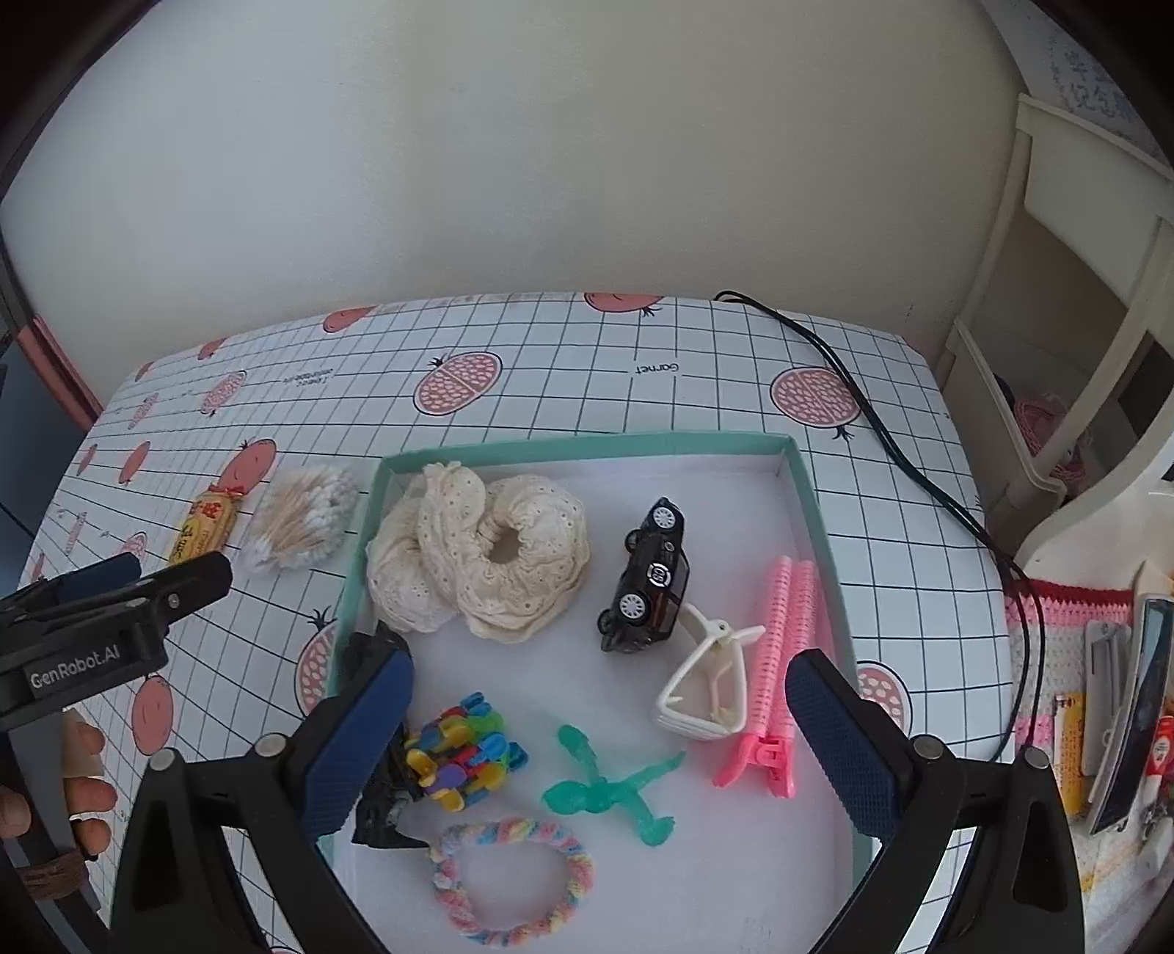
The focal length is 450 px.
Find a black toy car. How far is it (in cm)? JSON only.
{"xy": [642, 614], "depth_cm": 17.4}
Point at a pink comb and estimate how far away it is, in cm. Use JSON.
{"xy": [764, 743], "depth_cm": 15.3}
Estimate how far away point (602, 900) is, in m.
0.14
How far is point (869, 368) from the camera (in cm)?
29.1
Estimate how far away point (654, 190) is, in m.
0.33
